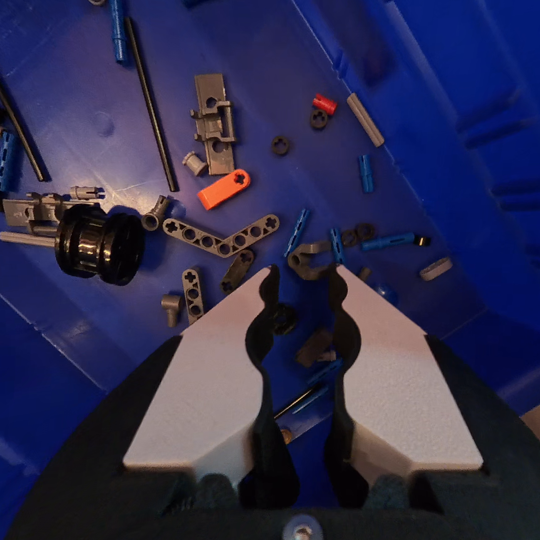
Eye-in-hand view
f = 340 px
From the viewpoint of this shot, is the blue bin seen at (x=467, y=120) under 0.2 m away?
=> Yes.
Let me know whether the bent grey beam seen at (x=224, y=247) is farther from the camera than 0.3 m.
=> No.
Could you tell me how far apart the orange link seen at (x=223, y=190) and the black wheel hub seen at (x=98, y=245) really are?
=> Approximately 0.053 m.
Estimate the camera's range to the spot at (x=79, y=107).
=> Approximately 0.157 m.
